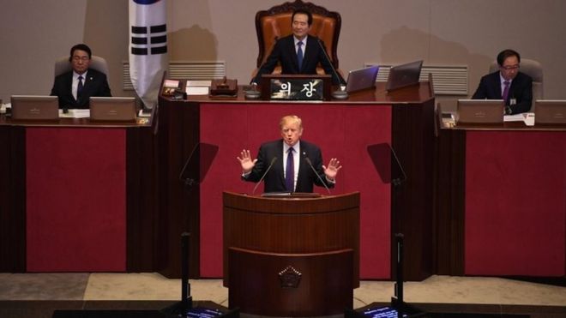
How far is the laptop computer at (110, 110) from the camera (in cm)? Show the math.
Opposite edges: (89, 109), (136, 109)
Real span across the line of sight ≈ 32.2 cm
Apparent span = 136 − 89 = 47 px
Focal length ≈ 2600 px
Distance = focal length × real span ÷ apparent span = 2600 × 32.2 ÷ 47 = 1781.3 cm
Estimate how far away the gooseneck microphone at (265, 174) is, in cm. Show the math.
Opposite edges: (275, 157), (252, 193)
Real span across the line of sight ≈ 26.7 cm
Apparent span = √((275 − 252)² + (193 − 157)²) = 43 px
Distance = focal length × real span ÷ apparent span = 2600 × 26.7 ÷ 43 = 1614.4 cm
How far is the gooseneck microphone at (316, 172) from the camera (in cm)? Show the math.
Opposite edges: (305, 157), (330, 193)
Real span across the line of sight ≈ 27.0 cm
Apparent span = √((330 − 305)² + (193 − 157)²) = 44 px
Distance = focal length × real span ÷ apparent span = 2600 × 27.0 ÷ 44 = 1595.5 cm
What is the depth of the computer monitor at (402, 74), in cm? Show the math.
Opposite edges: (386, 90), (422, 61)
Real span across the line of sight ≈ 33.2 cm
Apparent span = √((422 − 386)² + (90 − 61)²) = 46 px
Distance = focal length × real span ÷ apparent span = 2600 × 33.2 ÷ 46 = 1876.5 cm
